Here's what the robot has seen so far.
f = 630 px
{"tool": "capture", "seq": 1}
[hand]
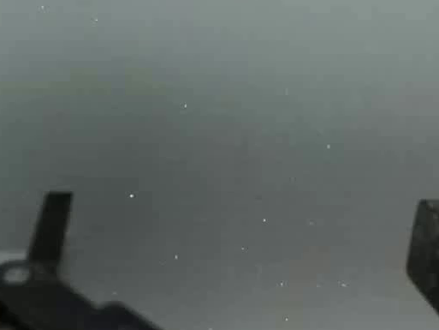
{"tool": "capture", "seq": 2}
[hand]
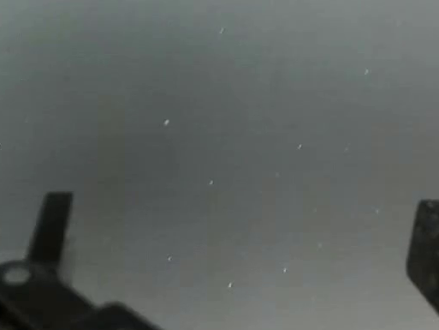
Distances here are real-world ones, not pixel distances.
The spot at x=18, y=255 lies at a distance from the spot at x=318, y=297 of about 24.9 cm.
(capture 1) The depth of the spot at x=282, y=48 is 43.6 cm.
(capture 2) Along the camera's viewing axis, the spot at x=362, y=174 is 49.8 cm out.
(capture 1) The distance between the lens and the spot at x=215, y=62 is 42.8 cm.
